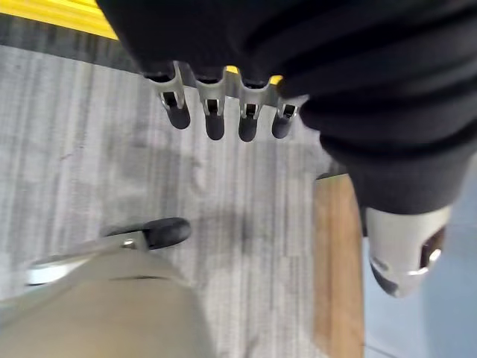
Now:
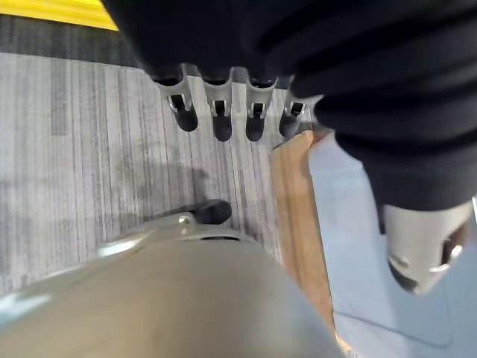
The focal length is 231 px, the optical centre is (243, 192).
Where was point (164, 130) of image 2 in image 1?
[223, 150]
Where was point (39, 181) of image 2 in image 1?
[113, 186]
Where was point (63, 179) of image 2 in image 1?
[133, 186]
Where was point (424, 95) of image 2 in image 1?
on the gripper
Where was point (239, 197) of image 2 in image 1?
[282, 220]
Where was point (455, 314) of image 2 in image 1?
out of view
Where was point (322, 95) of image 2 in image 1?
on the gripper
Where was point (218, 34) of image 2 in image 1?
on the gripper
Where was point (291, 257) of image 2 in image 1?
[324, 285]
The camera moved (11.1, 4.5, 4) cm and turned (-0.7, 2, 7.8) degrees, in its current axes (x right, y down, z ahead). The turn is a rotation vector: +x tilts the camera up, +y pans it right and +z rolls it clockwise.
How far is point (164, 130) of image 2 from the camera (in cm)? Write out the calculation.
Same point in image 1: (223, 150)
Lens distortion: small
Corrected for the turn = (223, 150) rotated by (0.7, -2, -7.8) degrees = (209, 151)
Shift in x = 209 − 164 = 45 px
Pixels from centre = 209 − 243 = -34 px
Depth = (focal length × move right − pixels from centre × move ahead) / shift = (231 × 11.1 − (-34) × 4) / 45 = (2564.1 − (-136)) / 45 = 2700.1 / 45 = 60.0 cm
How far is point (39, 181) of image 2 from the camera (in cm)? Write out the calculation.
Same point in image 1: (113, 186)
Lens distortion: small
Corrected for the turn = (113, 186) rotated by (0.7, -2, -7.8) degrees = (102, 202)
Shift in x = 102 − 39 = 63 px
Pixels from centre = 102 − 243 = -141 px
Depth = (focal length × move right − pixels from centre × move ahead) / shift = (231 × 11.1 − (-141) × 4) / 63 = (2564.1 − (-564)) / 63 = 3128.1 / 63 = 49.7 cm
